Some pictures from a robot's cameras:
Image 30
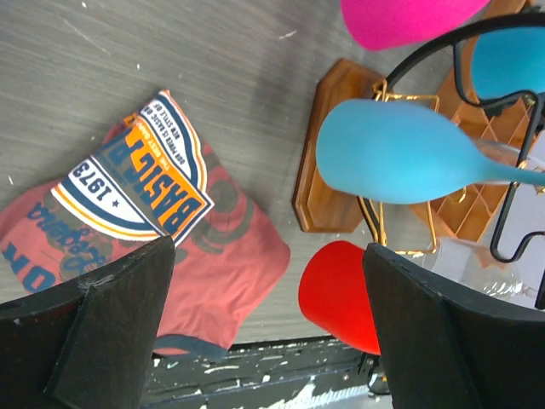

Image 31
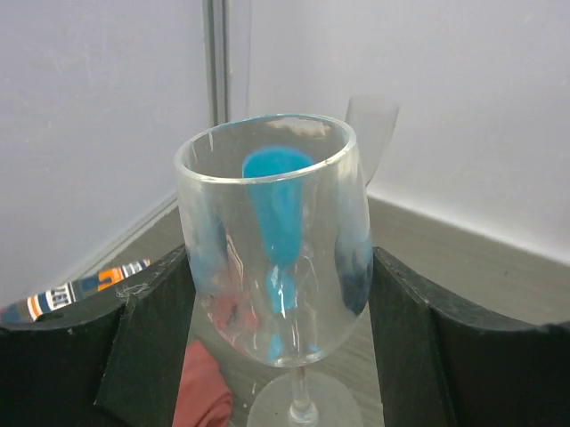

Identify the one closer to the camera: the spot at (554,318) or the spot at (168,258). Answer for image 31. Going with the spot at (168,258).
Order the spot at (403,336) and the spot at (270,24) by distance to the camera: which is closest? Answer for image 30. It looks like the spot at (403,336) is nearer.
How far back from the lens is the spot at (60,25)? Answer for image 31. Maybe 0.35 m.
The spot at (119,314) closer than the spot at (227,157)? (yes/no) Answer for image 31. yes
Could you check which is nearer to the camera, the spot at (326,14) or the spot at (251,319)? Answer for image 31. The closer one is the spot at (251,319).
